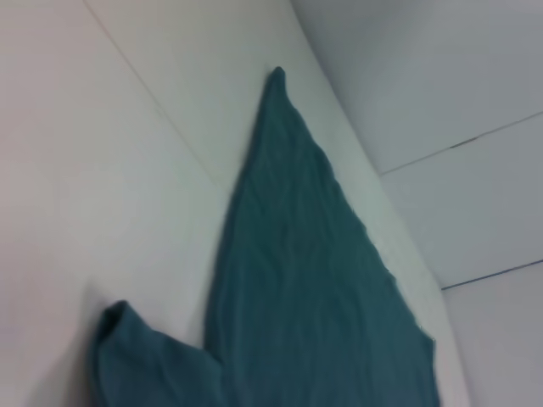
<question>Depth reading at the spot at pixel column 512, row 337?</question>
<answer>Roughly 106.3 centimeters.</answer>
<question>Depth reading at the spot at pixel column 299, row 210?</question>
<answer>Roughly 51.4 centimeters.</answer>
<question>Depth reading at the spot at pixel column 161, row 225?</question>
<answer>Roughly 29.9 centimeters.</answer>
